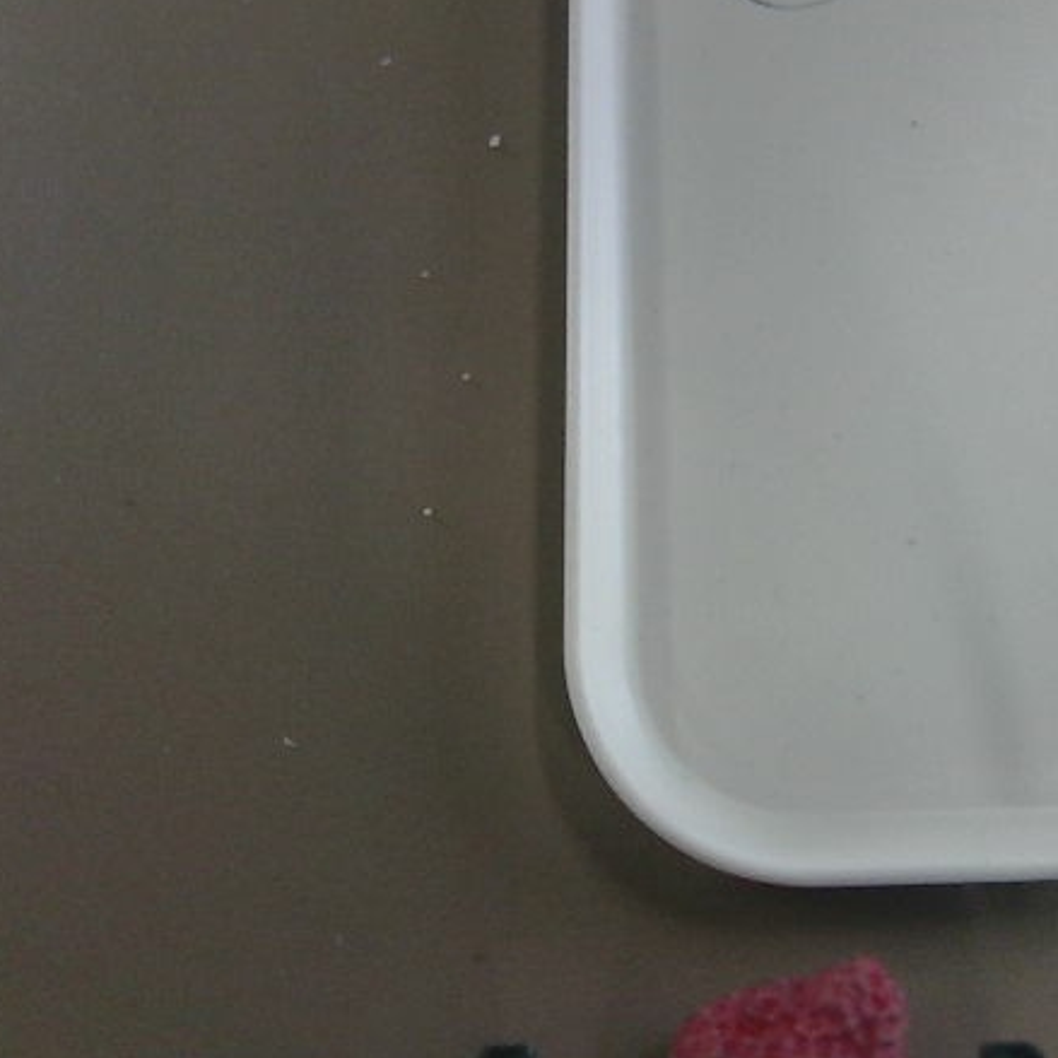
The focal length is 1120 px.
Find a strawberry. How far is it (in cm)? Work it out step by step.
Pixel: (839, 1015)
Endpoints: (700, 1011), (904, 1011)
Size in pixels = 904 - 700 = 204 px
Physical size: about 2.9 cm
Distance = focal length * physical size / size in pixels = 1120 * 2.9 / 204 = 15.9 cm
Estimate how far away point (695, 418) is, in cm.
18.9
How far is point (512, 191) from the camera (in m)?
0.204
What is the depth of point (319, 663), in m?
0.177
